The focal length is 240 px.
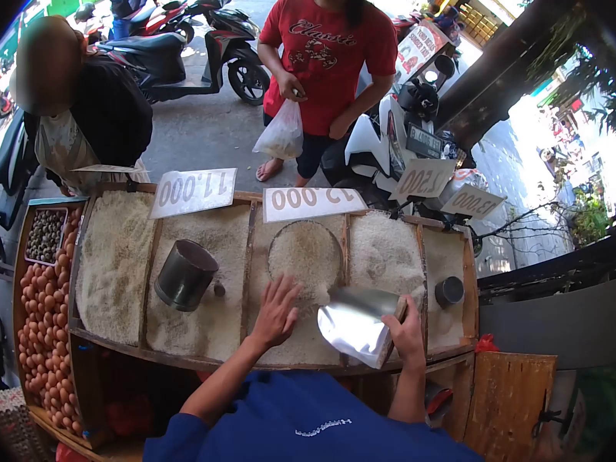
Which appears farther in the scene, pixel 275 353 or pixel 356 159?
pixel 356 159

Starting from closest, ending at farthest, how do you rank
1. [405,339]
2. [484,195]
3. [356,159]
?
[405,339]
[484,195]
[356,159]

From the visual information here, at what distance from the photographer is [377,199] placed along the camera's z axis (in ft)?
4.510

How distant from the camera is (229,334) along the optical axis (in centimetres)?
58.5

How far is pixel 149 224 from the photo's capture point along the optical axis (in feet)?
1.941

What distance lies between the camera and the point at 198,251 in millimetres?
595

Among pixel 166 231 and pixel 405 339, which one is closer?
pixel 405 339

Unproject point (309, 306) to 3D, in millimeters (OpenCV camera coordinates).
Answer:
(4, 179, 546)

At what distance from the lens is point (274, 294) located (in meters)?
0.484

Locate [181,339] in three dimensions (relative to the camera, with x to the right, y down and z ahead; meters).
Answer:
(-0.360, 0.304, 0.552)

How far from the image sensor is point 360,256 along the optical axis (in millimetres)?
704

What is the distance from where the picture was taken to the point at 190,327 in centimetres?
57.9

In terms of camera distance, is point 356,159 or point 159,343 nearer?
point 159,343

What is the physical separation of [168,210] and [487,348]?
3.655ft

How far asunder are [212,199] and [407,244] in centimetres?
60.2

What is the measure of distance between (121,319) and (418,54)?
96.52 inches

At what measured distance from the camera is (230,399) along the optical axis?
0.325 metres

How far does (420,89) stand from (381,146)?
13.57 inches

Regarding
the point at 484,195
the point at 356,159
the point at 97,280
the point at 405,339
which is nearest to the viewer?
the point at 405,339

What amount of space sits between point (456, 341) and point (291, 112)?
1090mm

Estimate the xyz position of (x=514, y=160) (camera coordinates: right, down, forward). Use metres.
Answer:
(3.713, -1.311, 2.901)

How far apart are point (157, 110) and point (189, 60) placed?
0.844 meters

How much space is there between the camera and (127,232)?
56.4 centimetres
